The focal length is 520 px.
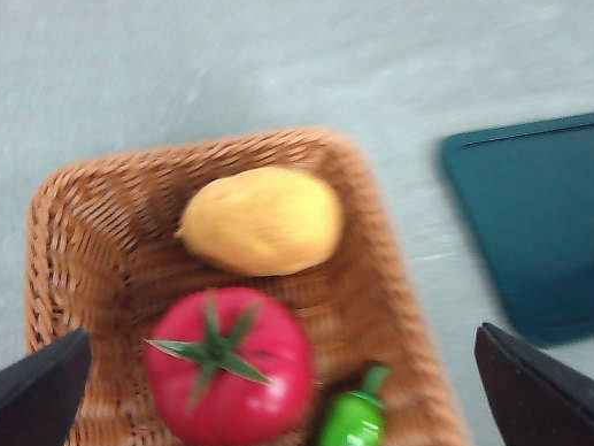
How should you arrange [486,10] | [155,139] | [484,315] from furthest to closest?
[486,10] → [155,139] → [484,315]

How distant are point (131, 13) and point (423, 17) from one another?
25.2 cm

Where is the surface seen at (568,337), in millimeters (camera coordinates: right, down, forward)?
(169, 71, 333)

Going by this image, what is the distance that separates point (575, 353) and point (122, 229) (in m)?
0.29

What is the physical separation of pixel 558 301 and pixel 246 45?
0.30 m

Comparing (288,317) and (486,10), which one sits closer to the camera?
(288,317)

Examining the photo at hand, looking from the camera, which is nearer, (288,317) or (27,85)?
(288,317)

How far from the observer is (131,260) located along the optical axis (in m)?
0.33

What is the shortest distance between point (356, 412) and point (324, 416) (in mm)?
36

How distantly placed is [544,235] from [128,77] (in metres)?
0.33

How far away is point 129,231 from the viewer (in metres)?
0.33

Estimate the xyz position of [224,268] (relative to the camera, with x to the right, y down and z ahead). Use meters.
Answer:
(-0.042, 0.027, 0.303)

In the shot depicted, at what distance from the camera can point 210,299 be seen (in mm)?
258

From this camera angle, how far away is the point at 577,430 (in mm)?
87

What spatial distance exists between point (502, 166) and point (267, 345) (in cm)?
23.8

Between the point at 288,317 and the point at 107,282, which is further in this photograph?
the point at 107,282

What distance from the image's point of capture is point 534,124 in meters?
0.40

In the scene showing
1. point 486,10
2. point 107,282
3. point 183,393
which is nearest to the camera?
point 183,393

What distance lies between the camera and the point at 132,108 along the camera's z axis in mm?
397

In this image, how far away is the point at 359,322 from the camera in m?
0.30

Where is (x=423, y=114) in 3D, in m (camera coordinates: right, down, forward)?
(0.099, -0.085, 0.410)

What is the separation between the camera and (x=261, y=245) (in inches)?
11.10

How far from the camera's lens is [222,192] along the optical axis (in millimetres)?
284
